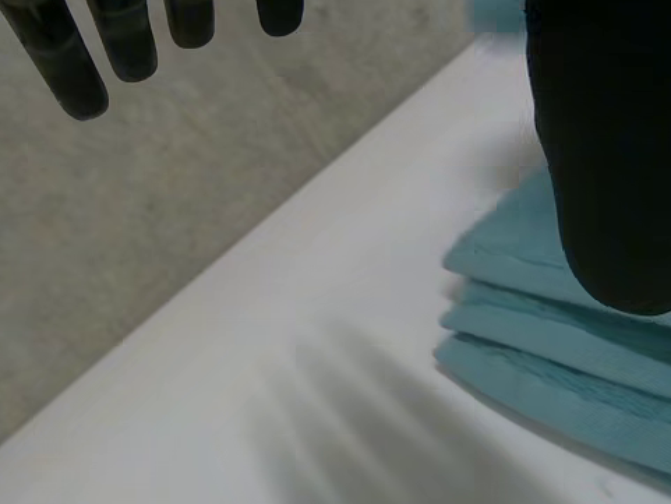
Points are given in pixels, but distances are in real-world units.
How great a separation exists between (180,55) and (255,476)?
18.11 inches

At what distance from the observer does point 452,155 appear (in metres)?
0.530

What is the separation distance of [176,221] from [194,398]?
0.825 feet

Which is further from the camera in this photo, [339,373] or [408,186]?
[408,186]

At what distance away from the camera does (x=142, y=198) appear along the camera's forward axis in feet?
2.009

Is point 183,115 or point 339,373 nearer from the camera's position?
point 339,373

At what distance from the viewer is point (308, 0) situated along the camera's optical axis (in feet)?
2.112

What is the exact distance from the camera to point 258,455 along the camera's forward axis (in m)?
0.349

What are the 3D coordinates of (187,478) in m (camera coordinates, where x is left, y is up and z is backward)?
(0.102, -0.156, -0.373)

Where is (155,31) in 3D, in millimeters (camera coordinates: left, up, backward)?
(197, 242, -580)

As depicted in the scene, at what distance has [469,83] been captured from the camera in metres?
0.640

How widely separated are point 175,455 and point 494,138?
0.382m

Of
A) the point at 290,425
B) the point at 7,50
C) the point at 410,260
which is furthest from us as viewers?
the point at 7,50

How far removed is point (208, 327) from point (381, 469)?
0.295 m

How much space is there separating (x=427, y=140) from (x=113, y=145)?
0.343 m

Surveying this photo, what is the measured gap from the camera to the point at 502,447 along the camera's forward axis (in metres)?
0.258

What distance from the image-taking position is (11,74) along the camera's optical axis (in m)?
0.532

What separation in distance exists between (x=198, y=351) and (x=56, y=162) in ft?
0.861

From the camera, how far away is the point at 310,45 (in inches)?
25.88

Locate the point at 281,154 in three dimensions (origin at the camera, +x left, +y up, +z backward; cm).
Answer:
(6.8, 12.1, -67.0)

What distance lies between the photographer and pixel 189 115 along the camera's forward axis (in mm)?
614

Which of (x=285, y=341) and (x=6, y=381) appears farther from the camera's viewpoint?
(x=6, y=381)

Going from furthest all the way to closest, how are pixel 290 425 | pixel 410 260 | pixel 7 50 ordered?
pixel 7 50, pixel 410 260, pixel 290 425
